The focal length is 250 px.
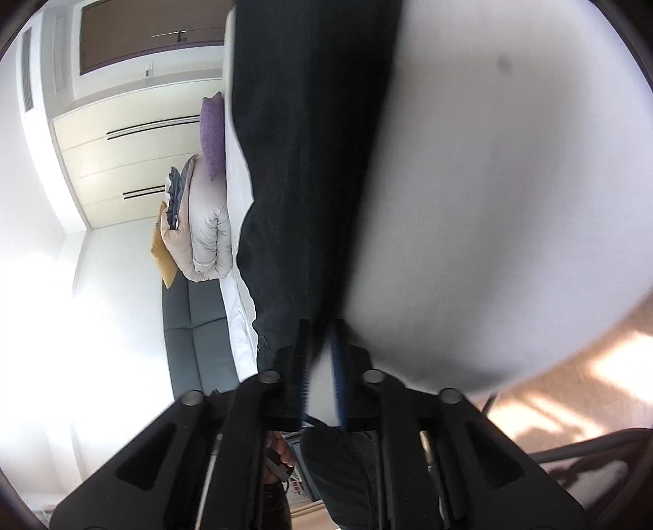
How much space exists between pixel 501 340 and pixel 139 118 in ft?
8.041

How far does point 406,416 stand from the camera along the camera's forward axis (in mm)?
61

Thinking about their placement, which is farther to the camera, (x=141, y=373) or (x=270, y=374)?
(x=141, y=373)

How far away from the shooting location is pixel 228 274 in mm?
1326

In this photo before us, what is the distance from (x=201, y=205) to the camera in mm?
982

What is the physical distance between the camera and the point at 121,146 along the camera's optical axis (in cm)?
153.3

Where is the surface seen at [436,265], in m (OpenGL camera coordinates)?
(0.042, 0.000, -0.086)

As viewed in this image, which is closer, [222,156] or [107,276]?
[222,156]

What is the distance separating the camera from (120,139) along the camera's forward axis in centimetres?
148.1

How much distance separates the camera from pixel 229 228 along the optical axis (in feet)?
3.328

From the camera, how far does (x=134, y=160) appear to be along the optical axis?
1697mm

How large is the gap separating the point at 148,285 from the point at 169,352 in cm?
67.8

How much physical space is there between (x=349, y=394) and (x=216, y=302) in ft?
5.990

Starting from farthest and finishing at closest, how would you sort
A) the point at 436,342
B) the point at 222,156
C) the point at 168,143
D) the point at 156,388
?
the point at 168,143 → the point at 156,388 → the point at 222,156 → the point at 436,342

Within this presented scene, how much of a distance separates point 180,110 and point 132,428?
2.483 metres

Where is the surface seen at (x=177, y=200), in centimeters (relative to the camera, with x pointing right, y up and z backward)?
(-68.4, 30.9, -104.3)

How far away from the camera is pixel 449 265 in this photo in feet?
0.267
